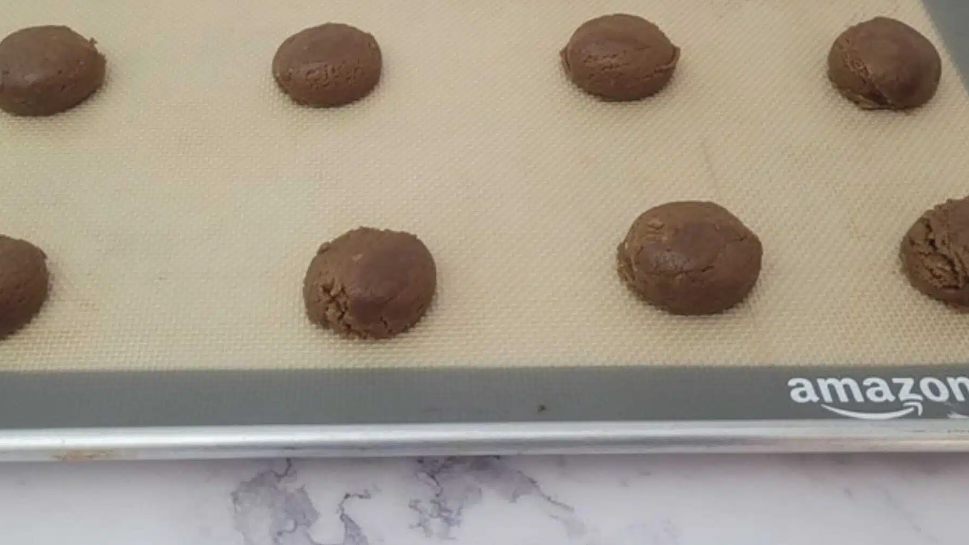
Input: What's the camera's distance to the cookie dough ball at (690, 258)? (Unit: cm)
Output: 51.7 cm
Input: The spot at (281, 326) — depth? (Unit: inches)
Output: 20.6 in
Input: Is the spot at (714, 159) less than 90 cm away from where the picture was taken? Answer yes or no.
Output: Yes
